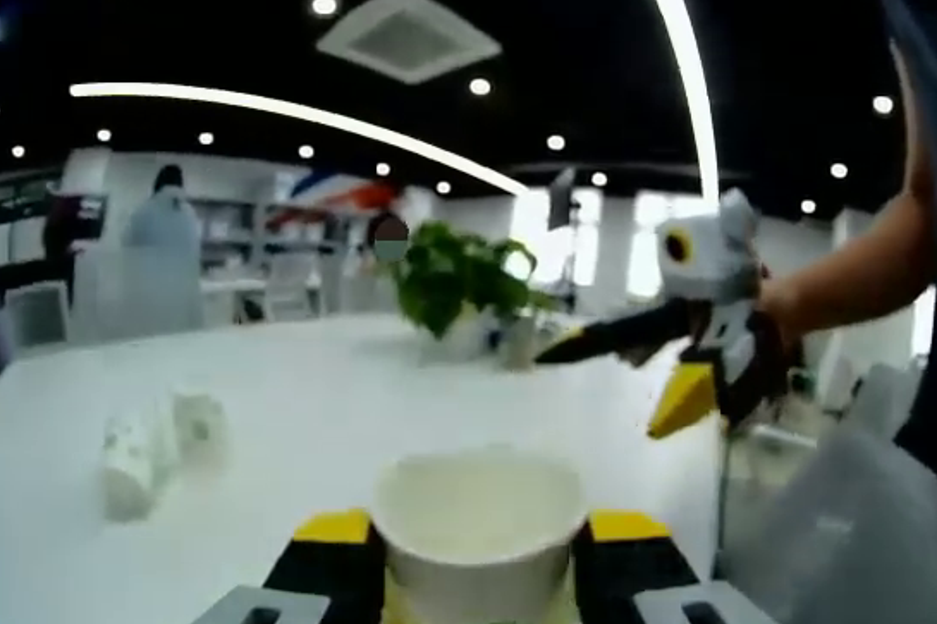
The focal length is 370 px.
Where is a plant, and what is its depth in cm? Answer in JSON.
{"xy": [449, 270], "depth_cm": 69.0}
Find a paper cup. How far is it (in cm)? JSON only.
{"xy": [478, 592], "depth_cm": 7.4}
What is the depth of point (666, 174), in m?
4.43
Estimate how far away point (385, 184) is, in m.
5.77
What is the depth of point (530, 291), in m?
0.75
